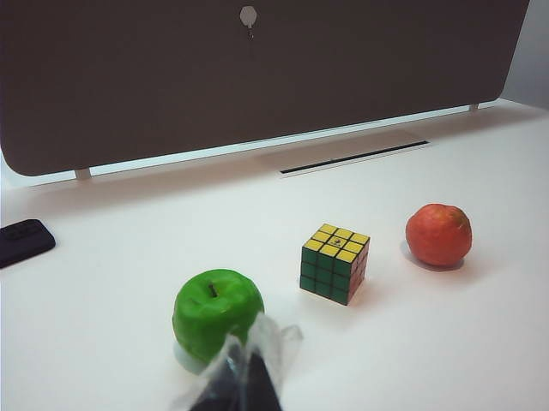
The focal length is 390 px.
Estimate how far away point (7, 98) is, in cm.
56.2
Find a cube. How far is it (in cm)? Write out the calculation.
Pixel: (334, 254)
Edges: (323, 295), (343, 228)
Size in the image = √((343 − 323)² + (295 − 228)²) = 70 px
True size ≈ 7.8 cm
Depth = focal length × true size ÷ size in the image = 390 × 7.8 ÷ 70 = 43.5 cm
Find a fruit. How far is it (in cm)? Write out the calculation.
Pixel: (439, 235)
Edges: (438, 204), (438, 265)
Size in the image = 265 − 204 = 61 px
True size ≈ 7.3 cm
Depth = focal length × true size ÷ size in the image = 390 × 7.3 ÷ 61 = 46.7 cm
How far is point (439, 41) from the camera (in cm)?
90.7
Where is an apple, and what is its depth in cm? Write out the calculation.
Pixel: (218, 304)
Edges: (175, 333), (257, 289)
Size in the image = √((257 − 175)² + (333 − 289)²) = 93 px
True size ≈ 7.7 cm
Depth = focal length × true size ÷ size in the image = 390 × 7.7 ÷ 93 = 32.3 cm
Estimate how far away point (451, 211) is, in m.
0.46
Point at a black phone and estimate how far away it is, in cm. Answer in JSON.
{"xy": [26, 239], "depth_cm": 49.7}
